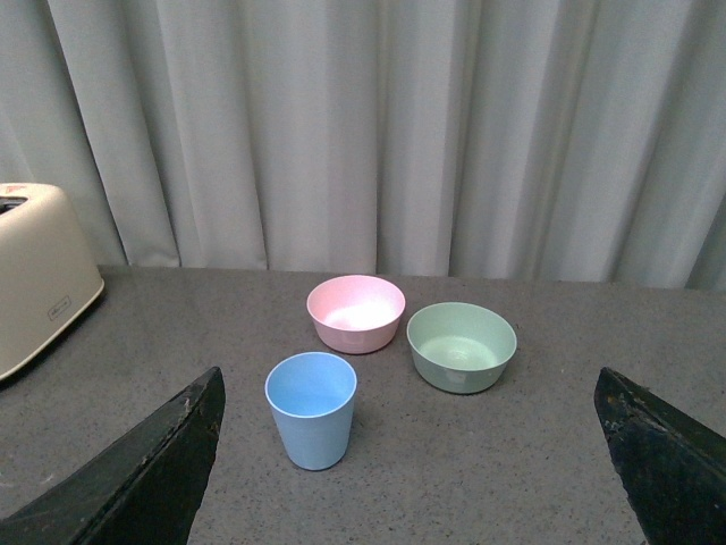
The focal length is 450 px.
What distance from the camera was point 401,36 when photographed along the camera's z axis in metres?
0.561

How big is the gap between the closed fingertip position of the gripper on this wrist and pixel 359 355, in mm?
443

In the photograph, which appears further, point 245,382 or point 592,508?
point 245,382

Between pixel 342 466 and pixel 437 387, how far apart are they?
0.138 m

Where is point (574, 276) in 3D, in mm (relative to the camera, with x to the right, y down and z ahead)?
(335, -2, 716)

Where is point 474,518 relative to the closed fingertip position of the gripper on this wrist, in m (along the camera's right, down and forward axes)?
(0.082, 0.173, 0.265)

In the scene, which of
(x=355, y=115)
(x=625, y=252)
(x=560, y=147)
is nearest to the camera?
(x=355, y=115)

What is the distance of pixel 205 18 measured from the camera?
52.4 cm

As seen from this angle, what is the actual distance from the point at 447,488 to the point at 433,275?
37.5cm

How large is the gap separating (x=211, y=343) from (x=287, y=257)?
0.689ft

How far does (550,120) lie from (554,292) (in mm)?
241

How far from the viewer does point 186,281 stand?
684 millimetres

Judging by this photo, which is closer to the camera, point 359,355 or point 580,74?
point 359,355

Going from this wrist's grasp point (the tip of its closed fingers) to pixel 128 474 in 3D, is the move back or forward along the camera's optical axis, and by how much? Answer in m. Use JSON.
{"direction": "back", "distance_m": 0.033}

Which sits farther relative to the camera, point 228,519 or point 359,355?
point 359,355

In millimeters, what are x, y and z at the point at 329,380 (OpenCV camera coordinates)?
(-32, 96, 421)

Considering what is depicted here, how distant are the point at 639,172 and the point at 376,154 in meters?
0.360

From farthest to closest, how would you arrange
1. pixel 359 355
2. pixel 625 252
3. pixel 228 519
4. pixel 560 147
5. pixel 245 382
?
pixel 625 252, pixel 560 147, pixel 359 355, pixel 245 382, pixel 228 519

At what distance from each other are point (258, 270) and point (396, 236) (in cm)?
22.3

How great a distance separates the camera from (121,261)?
730 millimetres

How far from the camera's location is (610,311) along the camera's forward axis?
61.8 centimetres

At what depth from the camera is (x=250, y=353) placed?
1.779ft

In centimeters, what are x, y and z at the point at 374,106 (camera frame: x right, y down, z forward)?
(1.5, -22.6, 59.4)

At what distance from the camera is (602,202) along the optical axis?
0.645m

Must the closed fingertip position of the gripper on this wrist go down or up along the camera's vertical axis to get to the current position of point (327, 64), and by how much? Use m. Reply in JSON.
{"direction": "up", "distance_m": 0.284}

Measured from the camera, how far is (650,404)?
8.4 cm

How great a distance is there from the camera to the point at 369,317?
600mm
